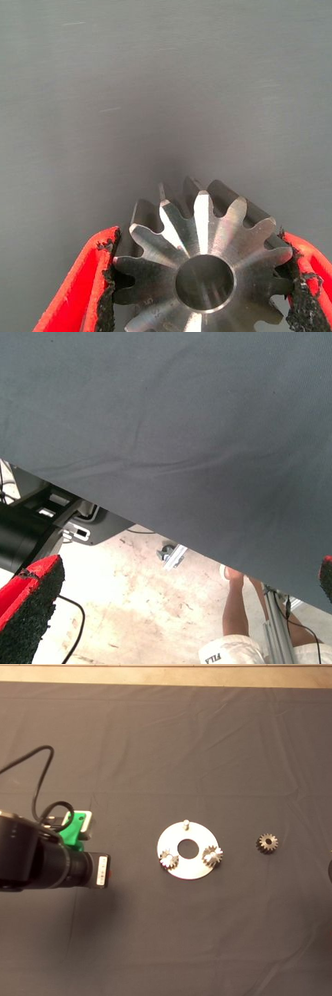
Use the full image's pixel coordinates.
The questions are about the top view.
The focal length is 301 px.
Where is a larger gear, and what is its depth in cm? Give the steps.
Pixel: (204, 277)
Edge pixels: (114, 264), (281, 264)
Apparent size = 281 - 114 = 167 px
Real size ≈ 4.4 cm
Distance = focal length * real size / apparent size = 301 * 4.4 / 167 = 7.9 cm
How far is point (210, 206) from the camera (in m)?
0.077
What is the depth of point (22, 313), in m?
0.177
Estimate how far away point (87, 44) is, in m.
0.155
